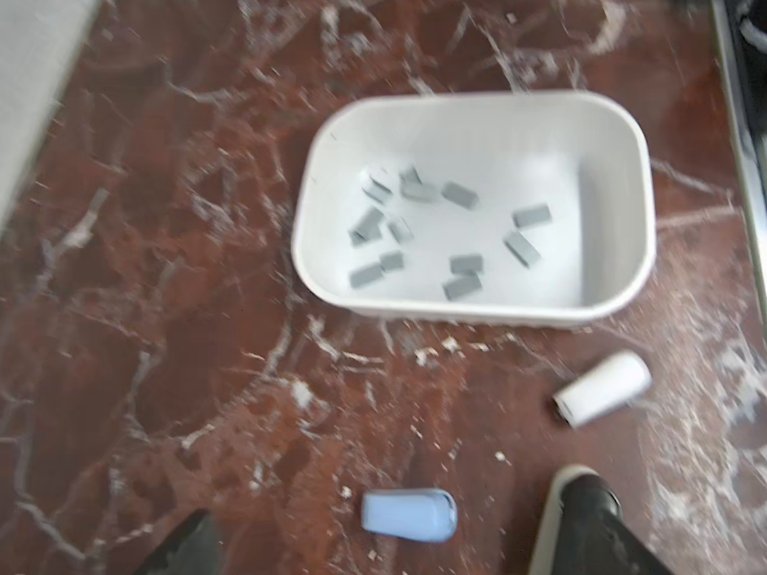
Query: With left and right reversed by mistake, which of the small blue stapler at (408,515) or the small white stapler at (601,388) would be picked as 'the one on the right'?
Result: the small blue stapler
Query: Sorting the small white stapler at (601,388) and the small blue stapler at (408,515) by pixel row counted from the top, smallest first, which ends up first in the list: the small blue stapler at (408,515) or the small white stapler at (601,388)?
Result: the small white stapler
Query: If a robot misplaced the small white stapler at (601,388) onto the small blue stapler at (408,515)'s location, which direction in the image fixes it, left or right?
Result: right
